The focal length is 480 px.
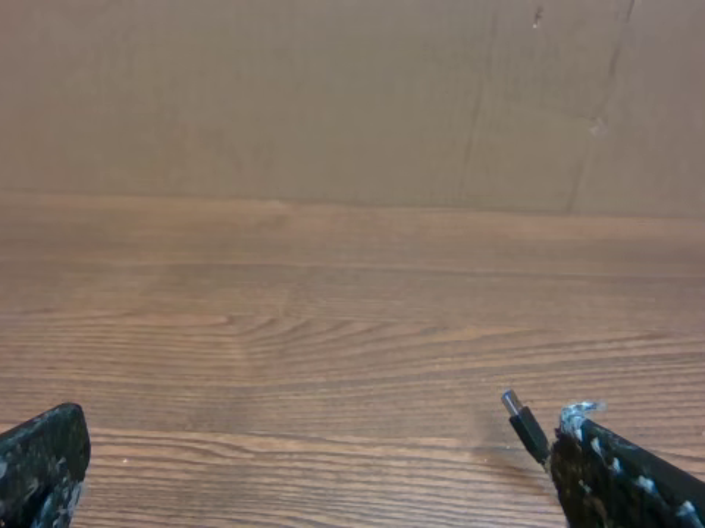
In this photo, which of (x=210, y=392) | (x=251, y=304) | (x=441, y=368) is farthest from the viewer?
(x=251, y=304)

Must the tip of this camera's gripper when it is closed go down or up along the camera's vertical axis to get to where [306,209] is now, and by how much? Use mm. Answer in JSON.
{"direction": "up", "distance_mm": 101}

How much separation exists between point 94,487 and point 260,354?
0.450 feet

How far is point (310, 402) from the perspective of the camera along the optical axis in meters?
0.32

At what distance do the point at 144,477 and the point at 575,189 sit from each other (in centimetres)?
57.9

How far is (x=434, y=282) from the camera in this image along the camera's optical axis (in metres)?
0.46

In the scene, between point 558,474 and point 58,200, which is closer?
point 558,474

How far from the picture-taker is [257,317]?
0.39m

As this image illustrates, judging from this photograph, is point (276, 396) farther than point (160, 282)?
No

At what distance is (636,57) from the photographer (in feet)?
1.78

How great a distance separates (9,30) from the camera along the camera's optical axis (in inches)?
19.64

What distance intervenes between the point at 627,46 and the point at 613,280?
26.7 cm

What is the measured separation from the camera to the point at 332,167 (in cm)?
58.9

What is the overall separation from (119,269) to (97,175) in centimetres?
20.4

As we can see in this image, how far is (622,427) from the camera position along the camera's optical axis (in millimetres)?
317

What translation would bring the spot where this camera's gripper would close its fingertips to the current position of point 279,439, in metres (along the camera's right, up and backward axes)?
(-0.039, -0.074, -0.196)

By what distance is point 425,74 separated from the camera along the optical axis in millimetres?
540

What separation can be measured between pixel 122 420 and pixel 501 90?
0.51 m

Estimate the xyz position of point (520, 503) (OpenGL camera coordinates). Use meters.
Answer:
(0.092, -0.132, -0.265)

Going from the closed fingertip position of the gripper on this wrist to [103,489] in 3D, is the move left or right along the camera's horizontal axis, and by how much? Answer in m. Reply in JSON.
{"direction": "left", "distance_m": 0.131}

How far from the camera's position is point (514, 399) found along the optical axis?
31.1 centimetres

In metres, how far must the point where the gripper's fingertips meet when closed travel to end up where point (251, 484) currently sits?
0.20

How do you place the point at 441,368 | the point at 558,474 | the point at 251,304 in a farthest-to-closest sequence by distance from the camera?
the point at 251,304, the point at 441,368, the point at 558,474

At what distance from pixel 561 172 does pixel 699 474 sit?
0.40 m

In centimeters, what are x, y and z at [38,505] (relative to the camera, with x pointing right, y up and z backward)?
(-5.4, -4.2, -7.8)

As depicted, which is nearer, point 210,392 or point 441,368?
point 210,392

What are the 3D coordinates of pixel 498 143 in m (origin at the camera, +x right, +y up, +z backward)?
(0.175, 0.146, -0.584)
